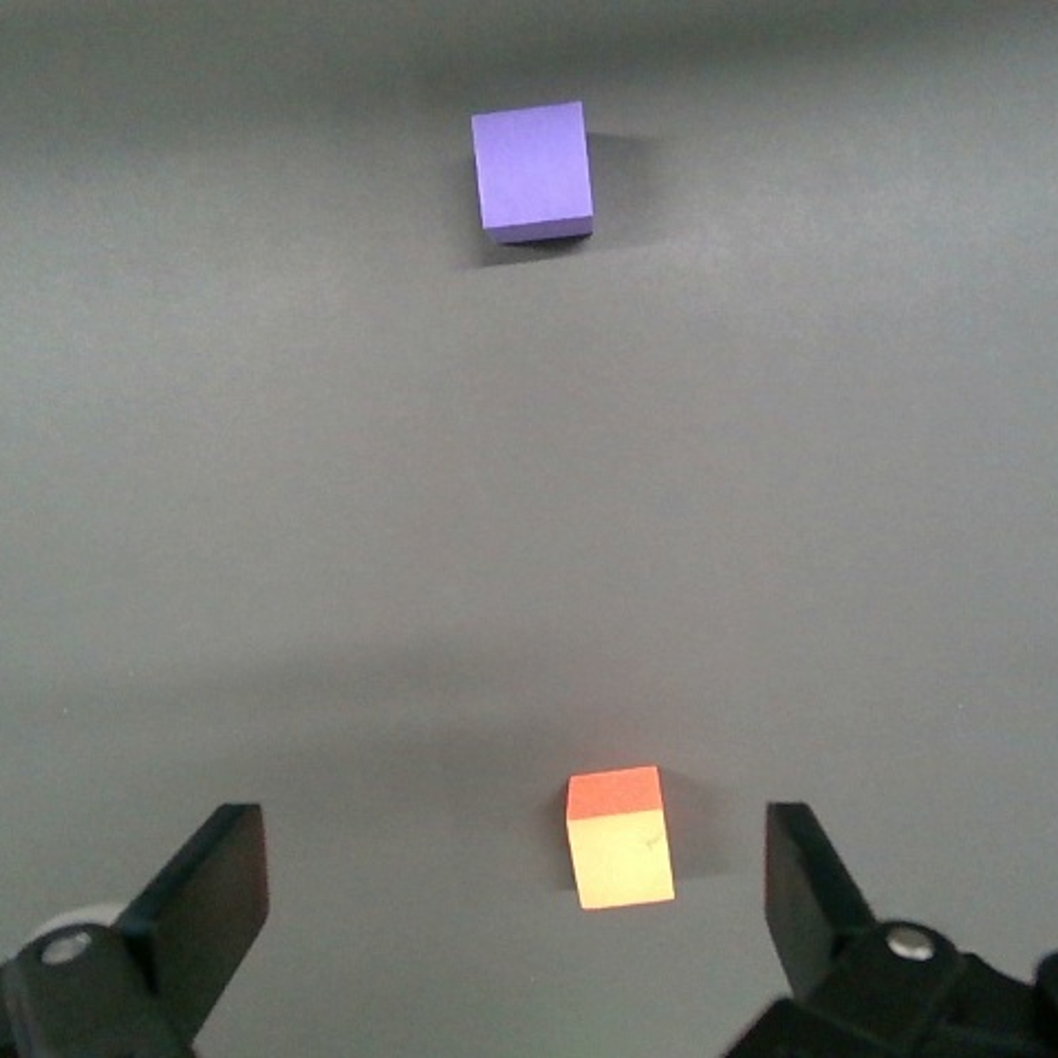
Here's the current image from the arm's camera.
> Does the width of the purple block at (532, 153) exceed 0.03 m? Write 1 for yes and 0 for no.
1
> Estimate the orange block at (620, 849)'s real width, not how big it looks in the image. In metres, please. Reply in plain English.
The orange block at (620, 849) measures 0.058 m across.
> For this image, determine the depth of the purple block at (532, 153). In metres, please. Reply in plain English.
The purple block at (532, 153) is at a depth of 0.460 m.
